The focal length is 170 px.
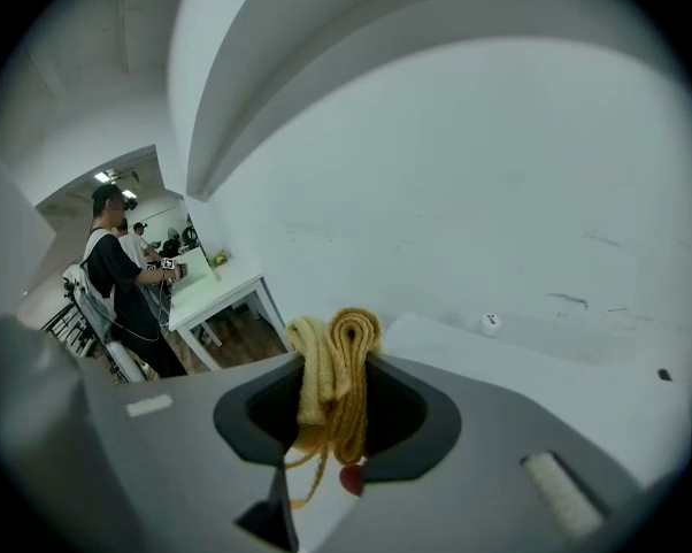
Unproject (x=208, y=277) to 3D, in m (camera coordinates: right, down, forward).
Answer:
(-0.920, 0.015, 0.977)

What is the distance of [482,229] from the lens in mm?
213

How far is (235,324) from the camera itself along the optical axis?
1856 millimetres

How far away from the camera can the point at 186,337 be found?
28.10 inches

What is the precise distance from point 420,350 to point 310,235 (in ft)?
1.363

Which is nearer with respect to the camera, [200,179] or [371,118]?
[371,118]

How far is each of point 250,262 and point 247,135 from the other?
82.3 centimetres

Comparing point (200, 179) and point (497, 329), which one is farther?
point (200, 179)

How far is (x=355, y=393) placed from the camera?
84 millimetres

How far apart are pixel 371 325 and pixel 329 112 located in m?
0.387

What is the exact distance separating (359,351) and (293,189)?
0.474 metres

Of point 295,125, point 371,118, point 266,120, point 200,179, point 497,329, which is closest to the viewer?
point 497,329

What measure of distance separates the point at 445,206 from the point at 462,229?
0.044 meters

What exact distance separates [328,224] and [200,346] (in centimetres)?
102.8

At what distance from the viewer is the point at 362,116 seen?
232 millimetres

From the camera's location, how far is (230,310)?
203.1cm

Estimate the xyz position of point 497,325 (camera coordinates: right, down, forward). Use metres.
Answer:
(0.212, 0.071, 0.197)

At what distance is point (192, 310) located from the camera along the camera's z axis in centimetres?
74.8

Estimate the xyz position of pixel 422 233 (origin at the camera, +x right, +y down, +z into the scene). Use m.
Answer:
(0.132, -0.072, 0.280)

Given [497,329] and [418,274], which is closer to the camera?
[497,329]

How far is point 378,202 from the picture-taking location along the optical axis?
12.01 inches

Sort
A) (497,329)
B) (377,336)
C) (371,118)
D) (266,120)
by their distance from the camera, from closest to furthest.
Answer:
1. (377,336)
2. (497,329)
3. (371,118)
4. (266,120)

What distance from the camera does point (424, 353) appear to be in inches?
6.51
